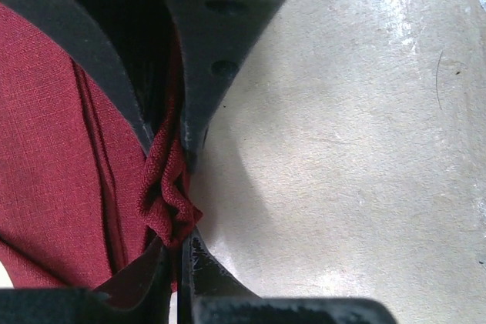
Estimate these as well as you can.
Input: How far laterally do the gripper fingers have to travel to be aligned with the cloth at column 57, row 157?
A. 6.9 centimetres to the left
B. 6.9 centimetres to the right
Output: A.
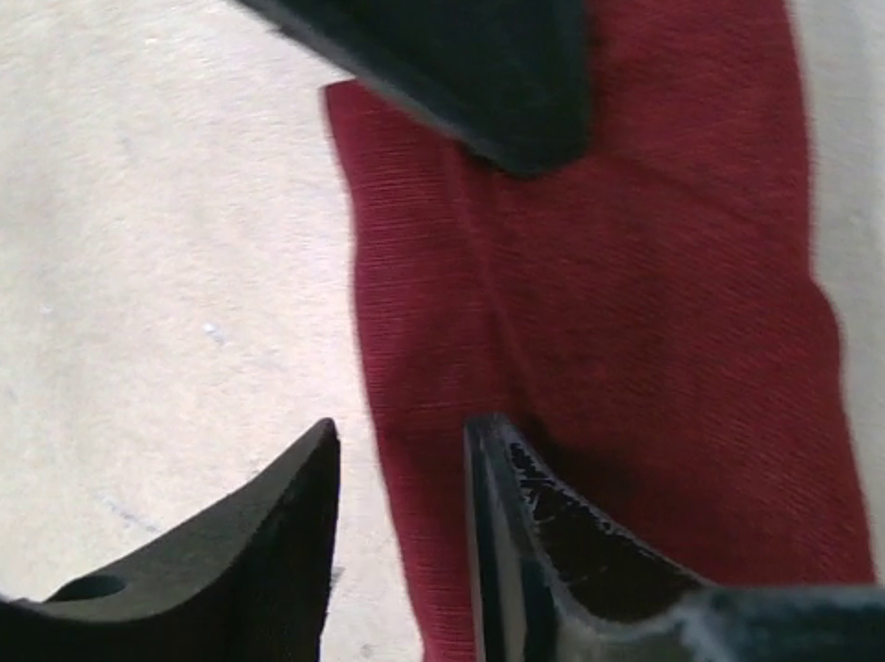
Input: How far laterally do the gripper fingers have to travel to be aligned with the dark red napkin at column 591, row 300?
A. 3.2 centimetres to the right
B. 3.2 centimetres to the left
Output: A.
